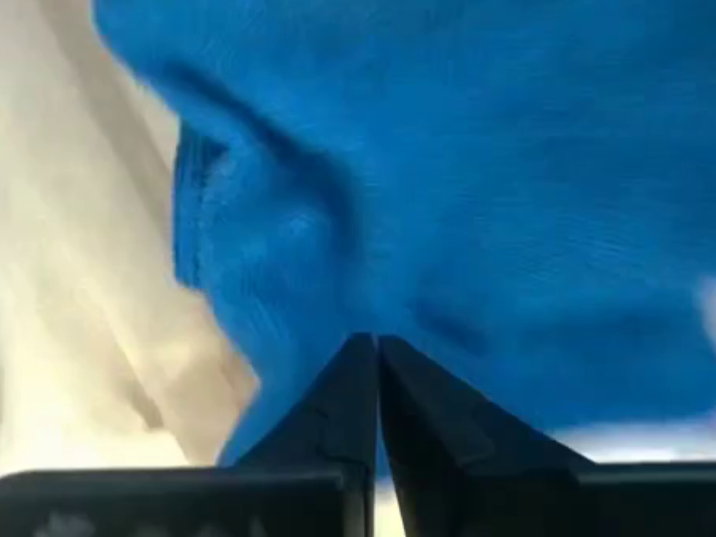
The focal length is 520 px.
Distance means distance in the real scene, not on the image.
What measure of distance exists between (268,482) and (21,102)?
15.8 centimetres

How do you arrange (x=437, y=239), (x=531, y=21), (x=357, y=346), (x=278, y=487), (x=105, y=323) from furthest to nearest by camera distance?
1. (x=105, y=323)
2. (x=437, y=239)
3. (x=531, y=21)
4. (x=357, y=346)
5. (x=278, y=487)

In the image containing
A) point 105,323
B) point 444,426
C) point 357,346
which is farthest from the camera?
point 105,323

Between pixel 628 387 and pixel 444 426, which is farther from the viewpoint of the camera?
pixel 628 387

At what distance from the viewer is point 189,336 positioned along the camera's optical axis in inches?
6.79

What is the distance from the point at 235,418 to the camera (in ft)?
0.605

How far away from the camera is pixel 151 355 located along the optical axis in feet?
0.581

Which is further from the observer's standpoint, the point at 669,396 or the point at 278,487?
the point at 669,396

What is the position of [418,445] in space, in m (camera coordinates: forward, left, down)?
(0.078, -0.009, 0.027)

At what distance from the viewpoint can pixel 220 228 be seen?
0.490 ft

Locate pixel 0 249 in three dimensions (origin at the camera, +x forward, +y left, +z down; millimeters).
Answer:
(166, 119, -6)

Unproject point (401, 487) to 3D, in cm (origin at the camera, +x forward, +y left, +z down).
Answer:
(8.9, -0.7, 3.8)

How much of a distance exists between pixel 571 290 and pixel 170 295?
0.405 feet

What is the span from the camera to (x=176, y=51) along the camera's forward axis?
0.134 meters

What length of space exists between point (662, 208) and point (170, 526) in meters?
0.145

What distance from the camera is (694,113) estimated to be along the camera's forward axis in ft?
0.429

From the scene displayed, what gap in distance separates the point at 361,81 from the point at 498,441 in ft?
0.329

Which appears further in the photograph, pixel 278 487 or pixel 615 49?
pixel 615 49

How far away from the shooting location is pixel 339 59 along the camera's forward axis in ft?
0.434

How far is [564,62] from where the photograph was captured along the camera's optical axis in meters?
0.129

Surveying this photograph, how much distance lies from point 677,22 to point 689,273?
65mm

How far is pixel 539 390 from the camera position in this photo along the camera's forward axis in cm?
15.8
